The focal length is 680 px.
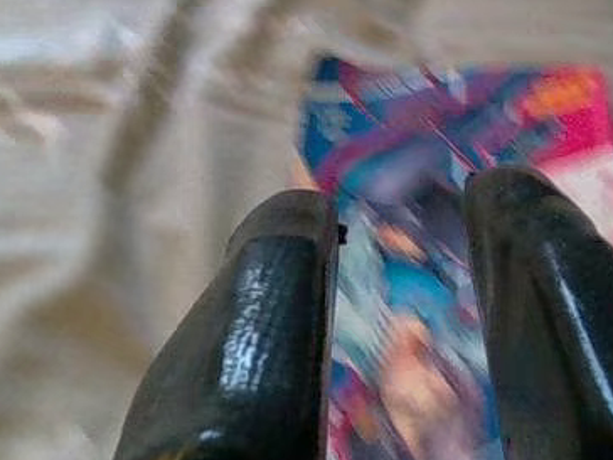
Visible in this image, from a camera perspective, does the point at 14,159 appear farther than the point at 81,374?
Yes

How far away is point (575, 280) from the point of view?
6.4cm

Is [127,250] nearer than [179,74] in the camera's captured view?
Yes

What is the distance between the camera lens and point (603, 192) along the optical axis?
0.285m

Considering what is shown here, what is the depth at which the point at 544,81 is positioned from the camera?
0.326 metres

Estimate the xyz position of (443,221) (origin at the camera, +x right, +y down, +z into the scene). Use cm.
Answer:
(5.9, -0.4, 28.8)

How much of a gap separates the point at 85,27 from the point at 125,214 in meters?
0.137

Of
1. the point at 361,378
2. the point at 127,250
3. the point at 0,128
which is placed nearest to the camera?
the point at 361,378

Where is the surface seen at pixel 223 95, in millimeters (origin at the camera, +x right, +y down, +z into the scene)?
(-42, -69, 349)

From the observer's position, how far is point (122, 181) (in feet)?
1.073

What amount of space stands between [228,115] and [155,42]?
0.072 metres

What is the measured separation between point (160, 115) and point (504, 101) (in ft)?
0.563

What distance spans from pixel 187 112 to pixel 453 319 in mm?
172

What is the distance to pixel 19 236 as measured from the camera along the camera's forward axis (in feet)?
1.036

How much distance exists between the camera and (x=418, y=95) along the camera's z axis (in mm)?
333

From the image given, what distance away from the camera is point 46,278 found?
11.89 inches

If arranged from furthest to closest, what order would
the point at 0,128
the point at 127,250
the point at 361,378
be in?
the point at 0,128 → the point at 127,250 → the point at 361,378

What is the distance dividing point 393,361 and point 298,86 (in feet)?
0.519

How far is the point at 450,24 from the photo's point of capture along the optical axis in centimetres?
37.4

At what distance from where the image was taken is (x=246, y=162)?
324mm

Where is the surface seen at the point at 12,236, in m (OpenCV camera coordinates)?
(-0.129, 0.002, 0.316)

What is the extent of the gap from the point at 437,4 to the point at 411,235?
17.2 centimetres

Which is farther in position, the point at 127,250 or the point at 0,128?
the point at 0,128
